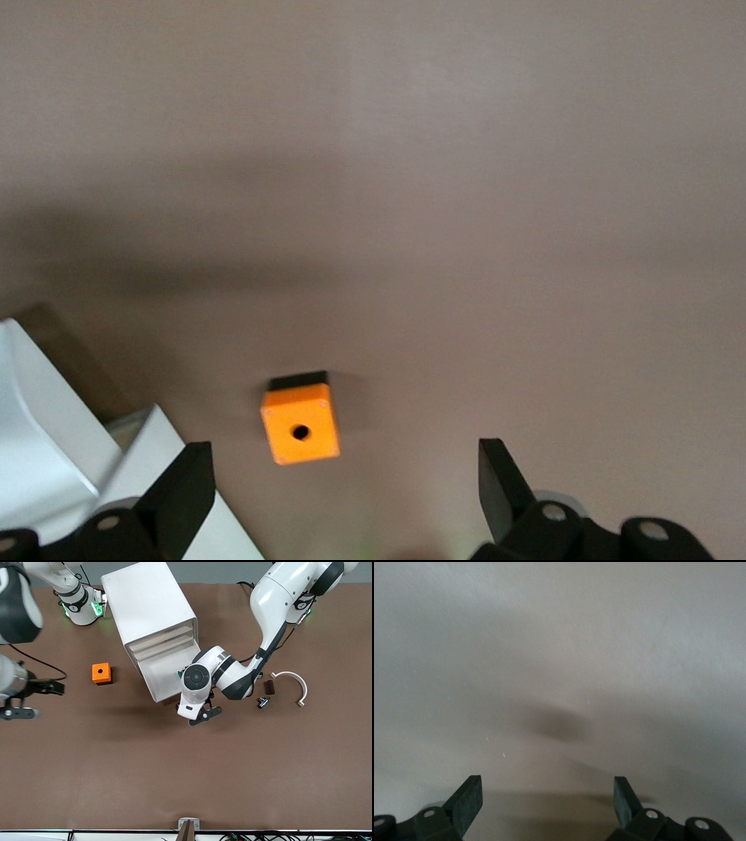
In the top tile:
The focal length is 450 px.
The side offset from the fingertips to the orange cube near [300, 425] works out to 7 centimetres left.
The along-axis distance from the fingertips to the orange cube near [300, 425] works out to 33 centimetres.
